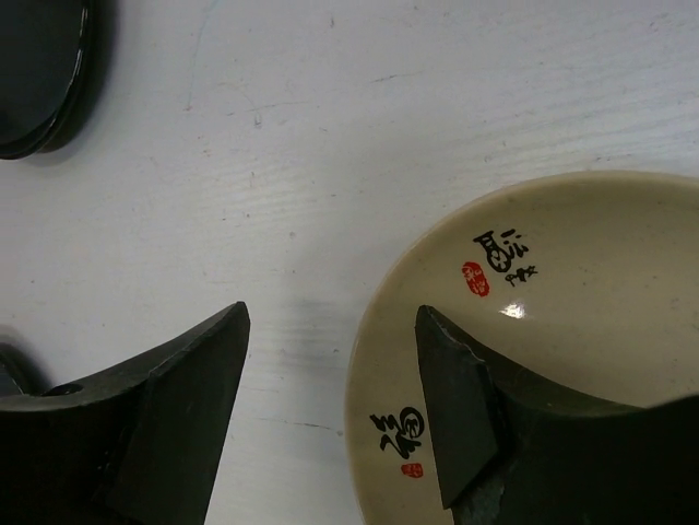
Question: Looking at this photo, what's the depth of the point at <79, 260> (cm)?
Answer: 24.1 centimeters.

Question: The plate at <568, 307> — depth (cm)?
Answer: 11.9 centimeters.

Question: Which is nearest the camera out of the point at <643, 362> and the point at <82, 147>?
Answer: The point at <643, 362>.

Question: Where along the depth axis is the point at <386, 212>, counting from the camera (cm)?
Answer: 15.3 centimeters.

Question: The point at <52, 365>: less than 10 centimeters from camera? Reply YES or NO.
Answer: NO.

Question: In this picture, how far from the camera is the point at <579, 316> (cm)?
Answer: 11.8 centimeters.

